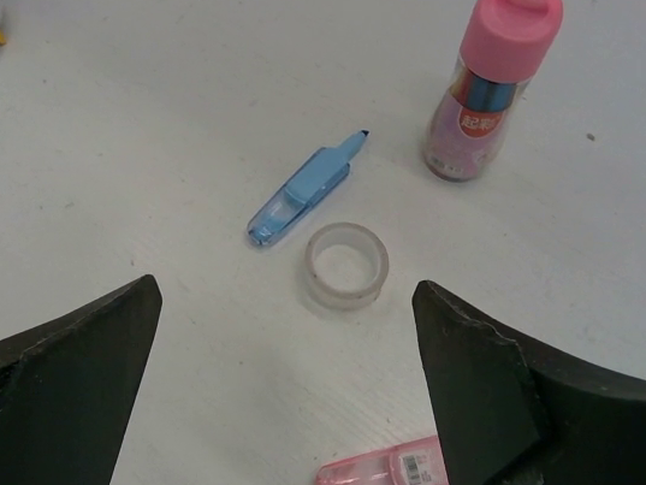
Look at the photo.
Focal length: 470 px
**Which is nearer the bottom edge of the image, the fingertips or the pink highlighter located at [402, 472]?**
The pink highlighter located at [402, 472].

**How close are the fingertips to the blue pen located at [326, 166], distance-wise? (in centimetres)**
~18.2 cm.

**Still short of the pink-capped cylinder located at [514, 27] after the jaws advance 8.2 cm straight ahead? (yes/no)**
Yes.

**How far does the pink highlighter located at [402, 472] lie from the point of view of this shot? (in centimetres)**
~23.2 cm.

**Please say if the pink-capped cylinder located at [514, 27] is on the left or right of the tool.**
Right.

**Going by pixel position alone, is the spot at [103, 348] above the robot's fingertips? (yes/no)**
No.

